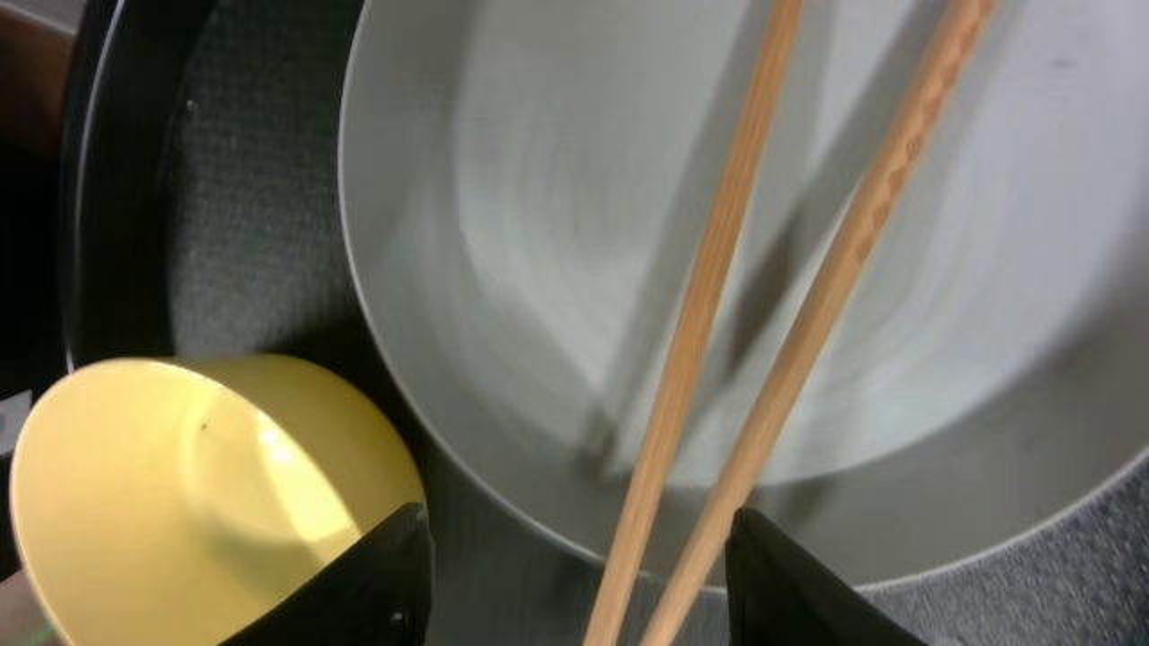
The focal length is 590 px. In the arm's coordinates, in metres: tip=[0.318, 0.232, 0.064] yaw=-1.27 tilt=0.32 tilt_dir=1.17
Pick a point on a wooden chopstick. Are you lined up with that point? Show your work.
Wooden chopstick: pixel (952, 47)
Where the gripper would land: (633, 395)
Error right in the picture ~ 0.066 m
Error up in the picture ~ 0.084 m
Picture right, in the arm's axes = (cos(yaw), sin(yaw)) = (cos(-1.27), sin(-1.27)) = (0.296, -0.955)
Picture up, in the arm's axes = (-sin(yaw), cos(yaw)) = (0.955, 0.296)
Move = error right * picture right + error up * picture up = 0.066 * (0.296, -0.955) + 0.084 * (0.955, 0.296) = (0.100, -0.038) m
New position = tip + move = (0.318, 0.232) + (0.100, -0.038) = (0.418, 0.194) m
Distance to move = sqrt(0.100**2 + (-0.038)**2) = 0.107 m
Lined up (within 0.02 m)? 0.107 >= 0.02, so no
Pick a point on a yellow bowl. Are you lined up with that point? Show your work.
Yellow bowl: pixel (209, 472)
Where the gripper would land: (633, 395)
Error right in the picture ~ -0.145 m
Error up in the picture ~ -0.040 m
Picture right, in the arm's axes = (cos(yaw), sin(yaw)) = (cos(-1.27), sin(-1.27)) = (0.296, -0.955)
Picture up, in the arm's axes = (-sin(yaw), cos(yaw)) = (0.955, 0.296)
Move = error right * picture right + error up * picture up = -0.145 * (0.296, -0.955) + (-0.040) * (0.955, 0.296) = (-0.081, 0.127) m
New position = tip + move = (0.318, 0.232) + (-0.081, 0.127) = (0.237, 0.359) m
Distance to move = sqrt((-0.081)**2 + 0.127**2) = 0.151 m
Lined up (within 0.02 m)? 0.151 >= 0.02, so no
